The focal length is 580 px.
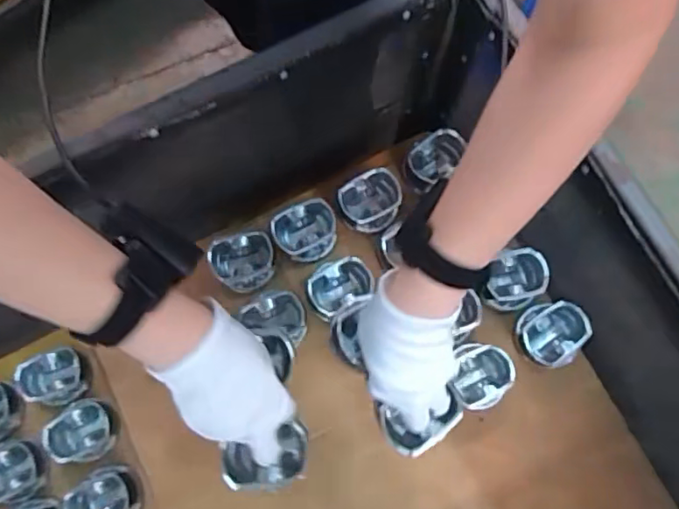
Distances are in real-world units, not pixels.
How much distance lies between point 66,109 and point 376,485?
1.00m

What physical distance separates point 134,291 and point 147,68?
1.01m

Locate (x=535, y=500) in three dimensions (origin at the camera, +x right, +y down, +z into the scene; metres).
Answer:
(0.221, 0.278, 0.654)

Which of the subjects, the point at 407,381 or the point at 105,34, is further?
the point at 105,34

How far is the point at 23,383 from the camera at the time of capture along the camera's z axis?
707 mm

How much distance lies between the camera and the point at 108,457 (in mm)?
717

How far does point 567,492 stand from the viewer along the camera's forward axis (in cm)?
65.1

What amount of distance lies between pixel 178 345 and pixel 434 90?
511 millimetres

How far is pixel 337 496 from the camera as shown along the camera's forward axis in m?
0.68

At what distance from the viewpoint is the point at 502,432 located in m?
0.68

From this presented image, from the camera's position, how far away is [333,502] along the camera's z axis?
674 mm

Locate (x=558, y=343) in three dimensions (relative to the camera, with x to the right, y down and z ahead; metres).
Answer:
(0.255, 0.103, 0.674)

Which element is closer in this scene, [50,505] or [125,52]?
[50,505]

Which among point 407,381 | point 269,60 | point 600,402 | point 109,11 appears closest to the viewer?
point 407,381

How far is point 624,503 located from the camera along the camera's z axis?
0.64 m

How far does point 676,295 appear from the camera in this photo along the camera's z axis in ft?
1.59

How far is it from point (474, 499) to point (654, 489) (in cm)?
19.6

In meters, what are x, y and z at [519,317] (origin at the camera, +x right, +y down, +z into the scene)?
(0.221, 0.078, 0.710)

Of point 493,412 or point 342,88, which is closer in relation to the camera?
point 493,412

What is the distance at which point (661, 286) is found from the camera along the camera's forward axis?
19.29 inches

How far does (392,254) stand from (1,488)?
0.54 m

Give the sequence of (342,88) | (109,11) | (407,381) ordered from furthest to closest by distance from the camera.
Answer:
(109,11) > (342,88) > (407,381)

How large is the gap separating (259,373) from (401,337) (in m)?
0.11
